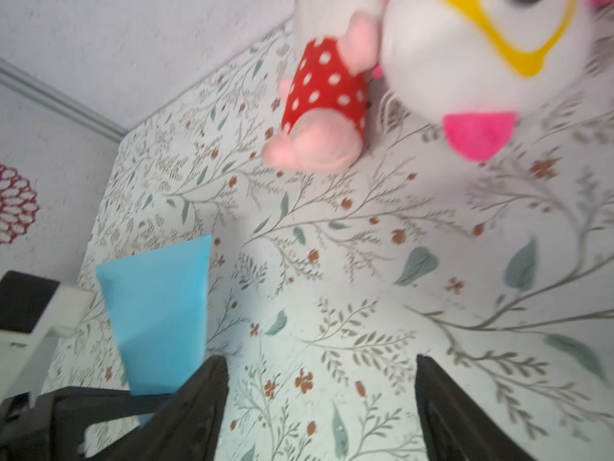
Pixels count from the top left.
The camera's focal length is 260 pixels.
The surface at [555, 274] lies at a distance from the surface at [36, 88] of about 881 millimeters.
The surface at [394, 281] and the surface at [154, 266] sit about 189 millimeters from each other.
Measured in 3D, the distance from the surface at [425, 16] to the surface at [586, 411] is 205 millimeters.
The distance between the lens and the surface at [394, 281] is 187 millimeters.
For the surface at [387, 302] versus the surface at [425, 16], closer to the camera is the surface at [425, 16].
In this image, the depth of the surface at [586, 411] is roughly 118 millimeters.
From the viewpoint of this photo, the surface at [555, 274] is 137 millimeters away.
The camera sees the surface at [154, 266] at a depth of 216 millimeters.
